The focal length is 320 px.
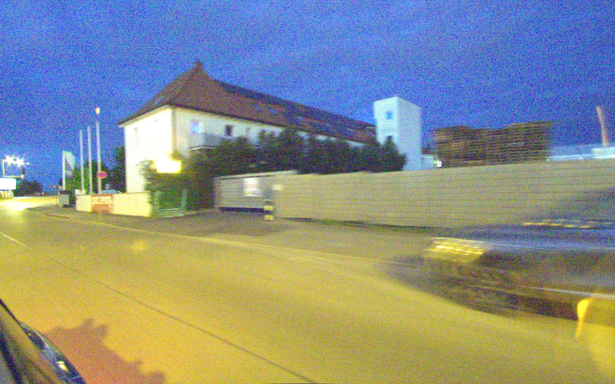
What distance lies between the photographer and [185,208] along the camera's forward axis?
2057cm

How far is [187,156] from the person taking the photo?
20.9 meters

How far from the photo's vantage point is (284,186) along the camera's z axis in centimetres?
1506

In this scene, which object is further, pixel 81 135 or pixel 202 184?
pixel 81 135

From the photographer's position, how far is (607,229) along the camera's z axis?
3231 mm

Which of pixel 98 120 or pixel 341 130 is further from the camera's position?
pixel 341 130

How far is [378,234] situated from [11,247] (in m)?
9.41

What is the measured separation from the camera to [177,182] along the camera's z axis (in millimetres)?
19916

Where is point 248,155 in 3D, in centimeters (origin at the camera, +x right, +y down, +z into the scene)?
(-422, -266, 2463)

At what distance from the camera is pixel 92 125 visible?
29334 millimetres

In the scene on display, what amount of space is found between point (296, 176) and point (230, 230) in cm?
437

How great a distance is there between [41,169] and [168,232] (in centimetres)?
6517

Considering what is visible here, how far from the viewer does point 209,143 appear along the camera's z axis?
22.6 m

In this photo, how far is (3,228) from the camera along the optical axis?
40.1ft

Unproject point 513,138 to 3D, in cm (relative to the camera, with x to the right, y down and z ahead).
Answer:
(1077, -261, 1630)

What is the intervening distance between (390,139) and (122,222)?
33481 millimetres

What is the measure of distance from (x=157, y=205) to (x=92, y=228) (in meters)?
6.88

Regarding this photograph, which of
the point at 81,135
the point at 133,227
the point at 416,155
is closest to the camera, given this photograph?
the point at 133,227

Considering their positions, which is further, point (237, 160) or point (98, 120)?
point (98, 120)

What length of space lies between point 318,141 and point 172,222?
18796 mm

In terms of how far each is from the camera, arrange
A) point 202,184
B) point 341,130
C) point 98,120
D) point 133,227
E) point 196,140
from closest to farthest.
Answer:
1. point 133,227
2. point 202,184
3. point 196,140
4. point 98,120
5. point 341,130

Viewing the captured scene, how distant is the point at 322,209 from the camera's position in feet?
44.7

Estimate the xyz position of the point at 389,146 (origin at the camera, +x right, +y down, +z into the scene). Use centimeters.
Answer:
(1108, -555, 4104)
